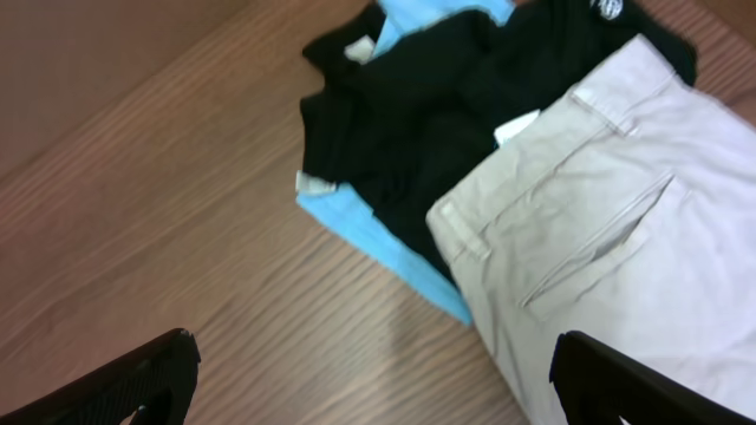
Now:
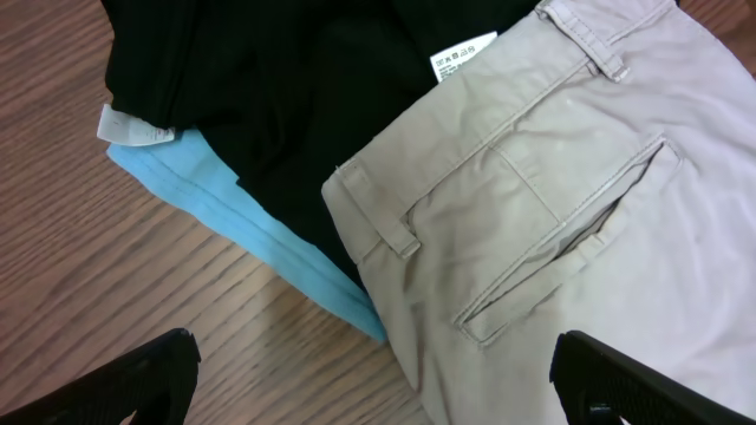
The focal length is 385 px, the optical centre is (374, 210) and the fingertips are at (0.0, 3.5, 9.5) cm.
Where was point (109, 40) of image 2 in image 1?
[298, 134]
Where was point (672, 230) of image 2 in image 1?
[692, 241]
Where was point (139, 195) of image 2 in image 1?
[312, 225]
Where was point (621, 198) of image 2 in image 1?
[642, 218]
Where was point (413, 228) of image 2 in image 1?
[486, 240]
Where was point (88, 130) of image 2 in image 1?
[285, 187]
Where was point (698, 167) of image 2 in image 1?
[707, 193]
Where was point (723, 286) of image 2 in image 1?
[749, 287]
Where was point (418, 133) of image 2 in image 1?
[487, 180]
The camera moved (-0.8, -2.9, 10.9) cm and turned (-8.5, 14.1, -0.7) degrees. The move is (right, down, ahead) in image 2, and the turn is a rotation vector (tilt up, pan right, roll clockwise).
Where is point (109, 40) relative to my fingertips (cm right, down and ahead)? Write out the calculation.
Match in image 1: (298, 134)
Lens distortion: small
With the camera's turn undone = (298, 134) rotated by (8.5, -14.1, 0.7) degrees = (188, 61)
Parallax in x = 188 - 109 = 79 px
Pixels from centre = 188 - 374 = -186 px
Depth = (focal length * move right - pixels from centre * move ahead) / parallax = (385 * (-0.8) - (-186) * 10.9) / 79 = (-308 - (-2027.4)) / 79 = 1719.4 / 79 = 21.8 cm
Right of the camera ≈ -15.3 cm
Down from the camera ≈ -9.8 cm
Offset = (right, down, depth) - fingertips = (-15.3, -9.8, 21.8) - (0.0, 3.5, 9.5) = (-15.3, -13.3, 12.3) cm
Between the fingers? no
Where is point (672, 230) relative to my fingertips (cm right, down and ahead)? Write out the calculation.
Match in image 1: (692, 241)
Lens distortion: small
With the camera's turn undone = (692, 241) rotated by (8.5, -14.1, 0.7) degrees = (557, 186)
Parallax in x = 557 - 672 = -115 px
Pixels from centre = 557 - 374 = 183 px
Depth = (focal length * move right - pixels from centre * move ahead) / parallax = (385 * (-0.8) - 183 * 10.9) / (-115) = (-308 - 1994.7) / (-115) = -2302.7 / (-115) = 20.0 cm
Right of the camera ≈ 15.7 cm
Down from the camera ≈ 1.0 cm
Offset = (right, down, depth) - fingertips = (15.7, 1.0, 20.0) - (0.0, 3.5, 9.5) = (15.7, -2.5, 10.5) cm
Between the fingers? no
